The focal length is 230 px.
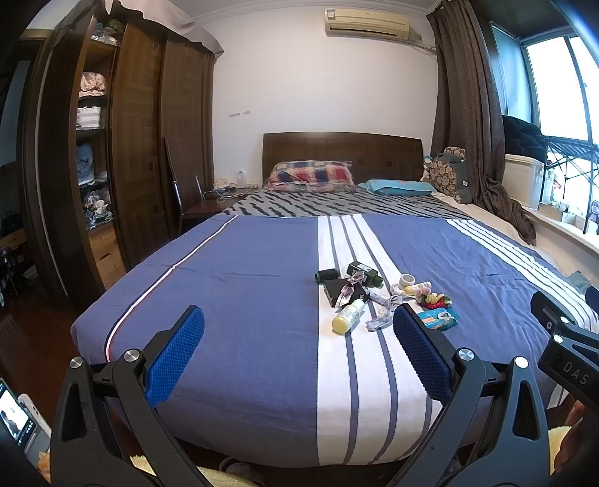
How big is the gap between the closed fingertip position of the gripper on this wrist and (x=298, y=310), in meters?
0.300

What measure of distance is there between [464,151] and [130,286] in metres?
2.178

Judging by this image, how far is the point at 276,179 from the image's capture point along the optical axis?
1696 millimetres

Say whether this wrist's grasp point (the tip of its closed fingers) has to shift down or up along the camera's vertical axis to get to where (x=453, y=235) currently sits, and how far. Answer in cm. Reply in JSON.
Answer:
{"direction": "up", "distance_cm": 6.1}

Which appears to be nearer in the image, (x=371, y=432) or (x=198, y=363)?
(x=371, y=432)

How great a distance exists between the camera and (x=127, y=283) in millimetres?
468

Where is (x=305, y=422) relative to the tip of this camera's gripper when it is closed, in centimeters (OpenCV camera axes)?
(0.7, 19.4, 9.6)

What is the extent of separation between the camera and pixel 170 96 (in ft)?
4.258

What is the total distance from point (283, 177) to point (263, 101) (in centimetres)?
89.9

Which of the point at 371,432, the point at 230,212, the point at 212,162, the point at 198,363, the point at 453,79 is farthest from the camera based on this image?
the point at 212,162

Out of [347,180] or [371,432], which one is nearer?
[371,432]

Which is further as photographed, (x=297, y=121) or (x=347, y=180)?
(x=297, y=121)

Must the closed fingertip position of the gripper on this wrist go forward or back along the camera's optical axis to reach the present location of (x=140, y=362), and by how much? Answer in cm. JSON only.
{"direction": "back", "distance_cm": 7.2}

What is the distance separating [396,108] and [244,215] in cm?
175.9

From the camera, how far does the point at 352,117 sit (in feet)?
6.084

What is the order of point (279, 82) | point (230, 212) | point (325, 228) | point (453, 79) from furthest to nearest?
point (279, 82), point (453, 79), point (230, 212), point (325, 228)

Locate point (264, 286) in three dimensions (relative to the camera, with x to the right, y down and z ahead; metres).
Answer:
(-0.079, 0.098, 0.495)

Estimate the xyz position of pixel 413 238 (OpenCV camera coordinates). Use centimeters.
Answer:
(39.8, -1.1, 74.2)

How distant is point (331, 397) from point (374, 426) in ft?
0.246

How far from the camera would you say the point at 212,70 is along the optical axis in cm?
175.4

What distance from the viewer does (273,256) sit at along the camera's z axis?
64.7 cm

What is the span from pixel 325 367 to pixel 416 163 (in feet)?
6.862

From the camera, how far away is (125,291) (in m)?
0.433

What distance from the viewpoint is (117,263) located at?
1.103m

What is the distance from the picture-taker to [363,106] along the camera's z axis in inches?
71.03

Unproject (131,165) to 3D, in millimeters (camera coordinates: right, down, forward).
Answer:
(-1065, -482, 1106)

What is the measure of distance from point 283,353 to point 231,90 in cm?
237.3
